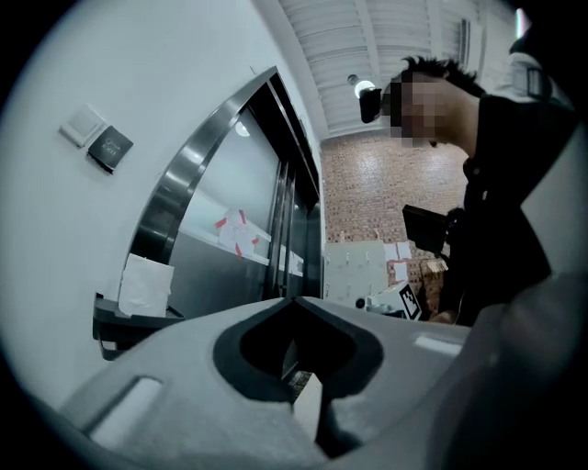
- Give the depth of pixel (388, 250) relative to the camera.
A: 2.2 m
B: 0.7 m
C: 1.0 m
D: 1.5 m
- A
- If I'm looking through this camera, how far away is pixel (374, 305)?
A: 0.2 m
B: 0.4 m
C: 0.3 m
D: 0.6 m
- A
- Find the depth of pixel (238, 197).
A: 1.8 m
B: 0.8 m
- B
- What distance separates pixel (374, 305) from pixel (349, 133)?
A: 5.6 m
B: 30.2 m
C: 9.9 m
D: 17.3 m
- A
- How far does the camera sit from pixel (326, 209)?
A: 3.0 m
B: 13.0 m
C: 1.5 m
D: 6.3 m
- A
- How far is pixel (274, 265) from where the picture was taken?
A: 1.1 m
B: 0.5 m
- A
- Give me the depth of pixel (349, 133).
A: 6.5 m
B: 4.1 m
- B
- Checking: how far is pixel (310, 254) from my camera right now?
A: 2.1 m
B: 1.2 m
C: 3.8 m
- A
